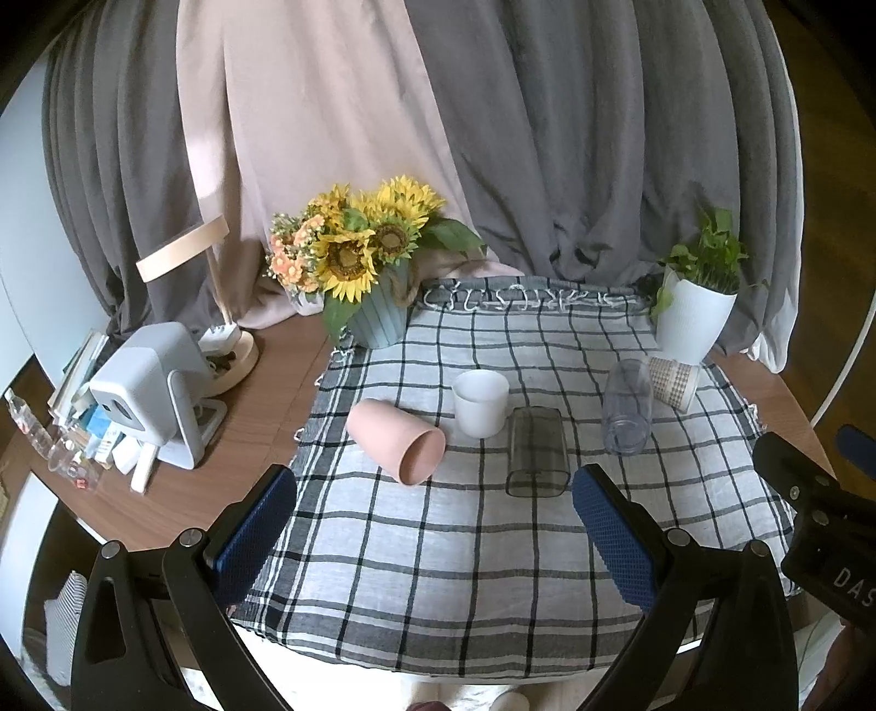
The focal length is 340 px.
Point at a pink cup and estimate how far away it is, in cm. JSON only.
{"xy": [405, 445], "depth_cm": 33.4}
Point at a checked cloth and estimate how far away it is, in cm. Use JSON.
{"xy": [451, 576], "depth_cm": 28.8}
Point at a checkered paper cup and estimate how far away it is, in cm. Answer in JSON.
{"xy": [673, 381], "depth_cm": 38.3}
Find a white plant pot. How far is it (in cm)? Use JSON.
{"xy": [689, 327], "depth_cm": 43.3}
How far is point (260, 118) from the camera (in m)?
0.391
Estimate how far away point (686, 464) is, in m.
0.337
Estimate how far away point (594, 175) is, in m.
0.463
